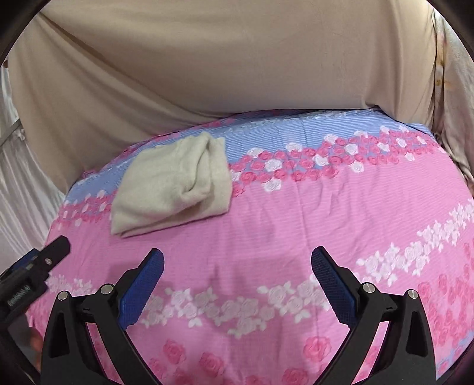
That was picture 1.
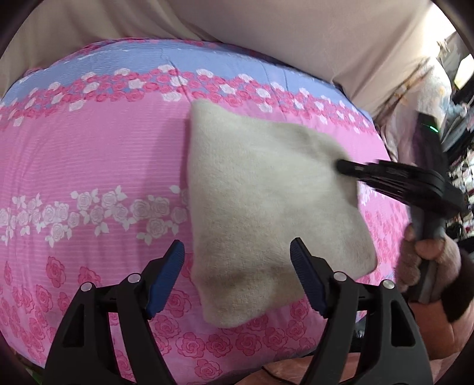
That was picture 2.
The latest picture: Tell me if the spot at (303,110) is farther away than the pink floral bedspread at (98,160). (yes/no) yes
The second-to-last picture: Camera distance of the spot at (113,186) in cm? 47.4
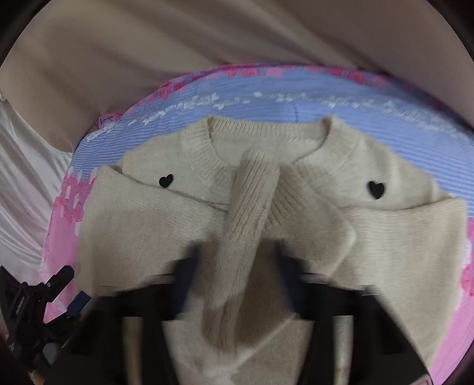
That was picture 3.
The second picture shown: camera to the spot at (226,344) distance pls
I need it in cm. 17.0
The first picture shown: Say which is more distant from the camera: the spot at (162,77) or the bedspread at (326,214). spot at (162,77)
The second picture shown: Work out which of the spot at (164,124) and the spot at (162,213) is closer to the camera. spot at (162,213)
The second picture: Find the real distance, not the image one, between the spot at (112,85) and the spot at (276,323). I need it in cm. 50.0
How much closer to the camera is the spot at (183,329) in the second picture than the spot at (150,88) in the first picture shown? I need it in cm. 26.7
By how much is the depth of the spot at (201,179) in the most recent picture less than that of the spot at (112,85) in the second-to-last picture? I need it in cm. 5.2
